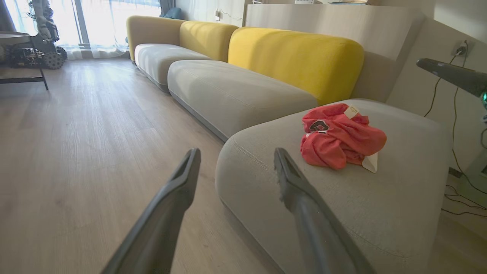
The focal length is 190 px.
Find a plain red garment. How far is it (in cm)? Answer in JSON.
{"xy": [342, 141], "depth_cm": 43.4}
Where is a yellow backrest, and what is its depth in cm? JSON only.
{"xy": [315, 61], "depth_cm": 115.7}
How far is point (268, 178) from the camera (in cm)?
46.6
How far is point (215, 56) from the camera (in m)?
1.98
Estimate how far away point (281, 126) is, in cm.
63.3
